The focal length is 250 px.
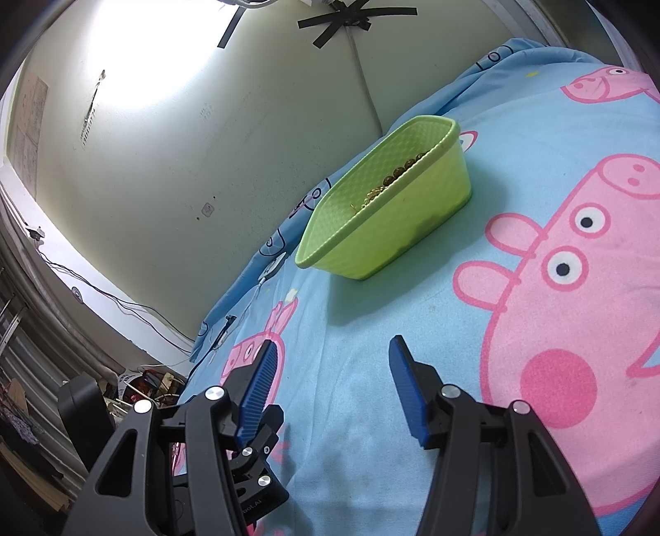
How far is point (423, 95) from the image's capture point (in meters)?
0.333

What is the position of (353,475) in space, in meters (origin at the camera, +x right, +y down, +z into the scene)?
(0.011, 0.102, 0.104)

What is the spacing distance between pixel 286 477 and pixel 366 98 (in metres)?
0.510

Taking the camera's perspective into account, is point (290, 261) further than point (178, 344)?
No

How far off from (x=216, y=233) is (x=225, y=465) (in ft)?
1.920

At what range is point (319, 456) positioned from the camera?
12.8 cm

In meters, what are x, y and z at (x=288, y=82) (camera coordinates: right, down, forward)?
(-0.077, -0.351, 0.341)

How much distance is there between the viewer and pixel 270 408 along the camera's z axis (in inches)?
6.09

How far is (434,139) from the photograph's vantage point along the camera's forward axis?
0.212 meters

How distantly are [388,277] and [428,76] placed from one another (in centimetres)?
39.0

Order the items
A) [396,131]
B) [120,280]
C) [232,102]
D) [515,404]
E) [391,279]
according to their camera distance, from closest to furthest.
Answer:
[515,404], [391,279], [396,131], [232,102], [120,280]

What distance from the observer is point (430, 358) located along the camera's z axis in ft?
0.388

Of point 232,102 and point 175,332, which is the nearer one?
point 232,102

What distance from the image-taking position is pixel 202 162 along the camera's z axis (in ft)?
1.451

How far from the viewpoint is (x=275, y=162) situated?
17.47 inches

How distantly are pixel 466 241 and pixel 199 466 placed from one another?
0.172 m

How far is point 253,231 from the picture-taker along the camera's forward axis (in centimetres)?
54.5

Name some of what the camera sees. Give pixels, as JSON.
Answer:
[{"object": "beads", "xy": [396, 175]}]
